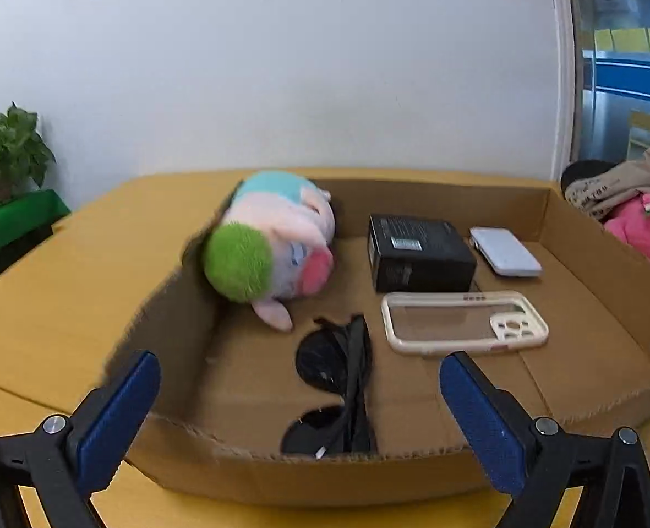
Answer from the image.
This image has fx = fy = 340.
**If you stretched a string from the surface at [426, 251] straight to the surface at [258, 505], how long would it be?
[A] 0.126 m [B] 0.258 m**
[B] 0.258 m

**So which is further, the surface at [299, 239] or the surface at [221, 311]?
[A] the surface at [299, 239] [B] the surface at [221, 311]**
[B] the surface at [221, 311]

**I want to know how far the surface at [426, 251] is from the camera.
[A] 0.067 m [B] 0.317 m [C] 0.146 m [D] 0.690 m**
[B] 0.317 m

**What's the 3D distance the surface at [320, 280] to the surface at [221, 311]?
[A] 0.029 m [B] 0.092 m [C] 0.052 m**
[B] 0.092 m

